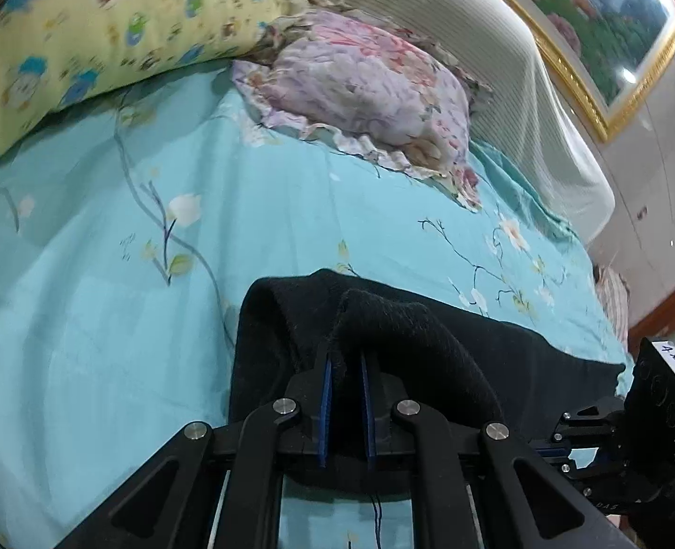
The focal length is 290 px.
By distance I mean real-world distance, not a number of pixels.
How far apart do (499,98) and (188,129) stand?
1.946 ft

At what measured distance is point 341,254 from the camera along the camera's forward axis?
23.7 centimetres

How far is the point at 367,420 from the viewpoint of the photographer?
0.239 feet

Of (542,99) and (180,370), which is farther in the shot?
(542,99)

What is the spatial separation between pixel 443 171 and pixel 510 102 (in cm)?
29.8

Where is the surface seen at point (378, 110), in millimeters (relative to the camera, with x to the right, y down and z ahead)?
(56, -225, 352)

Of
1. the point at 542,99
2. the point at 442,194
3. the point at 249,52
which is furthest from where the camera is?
the point at 542,99

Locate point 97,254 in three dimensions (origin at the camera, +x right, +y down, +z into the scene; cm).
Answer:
(-13.3, -1.1, 12.0)

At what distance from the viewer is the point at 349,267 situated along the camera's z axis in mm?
232

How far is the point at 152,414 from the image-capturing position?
10.1 cm

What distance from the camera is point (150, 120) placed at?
18.7cm

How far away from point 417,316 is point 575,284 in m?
0.769

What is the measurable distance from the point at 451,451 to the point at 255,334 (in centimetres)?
11.1

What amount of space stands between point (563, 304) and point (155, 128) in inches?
28.37

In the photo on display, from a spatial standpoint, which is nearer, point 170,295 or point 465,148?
point 170,295

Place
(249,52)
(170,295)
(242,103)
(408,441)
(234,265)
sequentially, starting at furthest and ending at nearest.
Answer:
(249,52)
(242,103)
(234,265)
(170,295)
(408,441)

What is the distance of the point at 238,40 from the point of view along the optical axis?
24.3 cm

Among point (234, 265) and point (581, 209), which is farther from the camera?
point (581, 209)

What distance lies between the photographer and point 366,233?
0.272 meters

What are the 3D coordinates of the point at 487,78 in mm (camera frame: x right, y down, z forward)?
(301, -399, 432)

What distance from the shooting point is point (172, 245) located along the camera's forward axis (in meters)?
0.156

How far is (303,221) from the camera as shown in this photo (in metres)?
0.234

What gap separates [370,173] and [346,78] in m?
0.138
